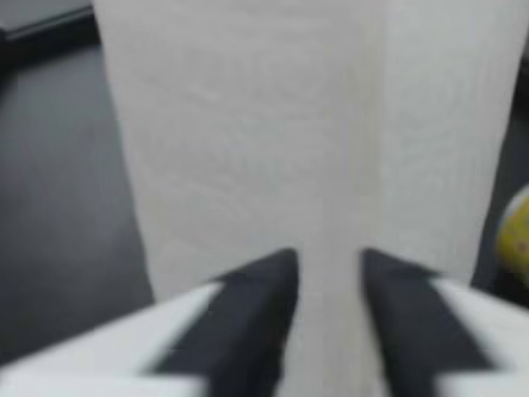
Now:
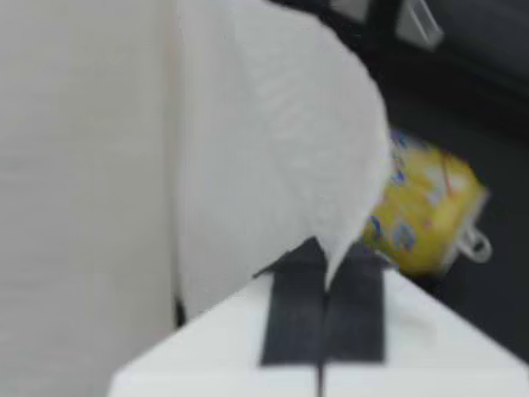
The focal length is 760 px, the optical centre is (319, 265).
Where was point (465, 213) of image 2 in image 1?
out of view
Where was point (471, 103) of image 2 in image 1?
out of view
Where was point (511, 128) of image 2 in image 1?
out of view
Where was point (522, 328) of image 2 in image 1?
out of view
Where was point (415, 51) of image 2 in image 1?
out of view
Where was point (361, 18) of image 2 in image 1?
out of view
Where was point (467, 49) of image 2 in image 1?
out of view
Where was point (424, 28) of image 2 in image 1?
out of view
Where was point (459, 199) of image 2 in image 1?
out of view
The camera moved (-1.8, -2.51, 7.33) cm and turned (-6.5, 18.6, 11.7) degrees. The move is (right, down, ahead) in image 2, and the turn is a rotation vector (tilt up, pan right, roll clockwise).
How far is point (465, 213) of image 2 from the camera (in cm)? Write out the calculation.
In image 1: out of view, so can't triangulate
Depth ≈ 38.6 cm
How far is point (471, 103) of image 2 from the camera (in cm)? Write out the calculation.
In image 1: out of view, so can't triangulate
Depth ≈ 51.2 cm
